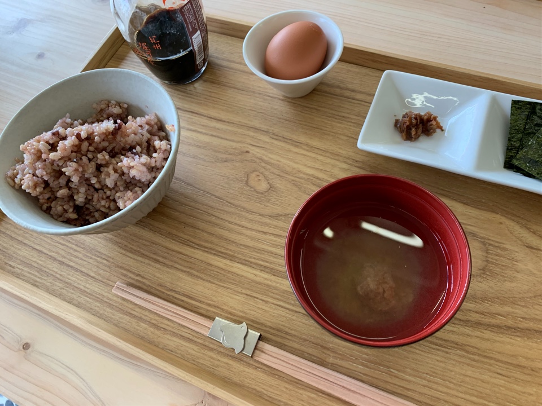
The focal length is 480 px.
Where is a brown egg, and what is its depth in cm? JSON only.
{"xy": [296, 51], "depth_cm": 35.2}
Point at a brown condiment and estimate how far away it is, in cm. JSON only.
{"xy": [417, 125], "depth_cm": 35.0}
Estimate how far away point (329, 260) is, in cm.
31.2
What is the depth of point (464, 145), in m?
0.340
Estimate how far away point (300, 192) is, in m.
0.343
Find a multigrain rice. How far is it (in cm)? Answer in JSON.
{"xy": [92, 163], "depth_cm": 31.4}
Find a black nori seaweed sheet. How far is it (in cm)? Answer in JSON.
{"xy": [516, 129], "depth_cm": 34.0}
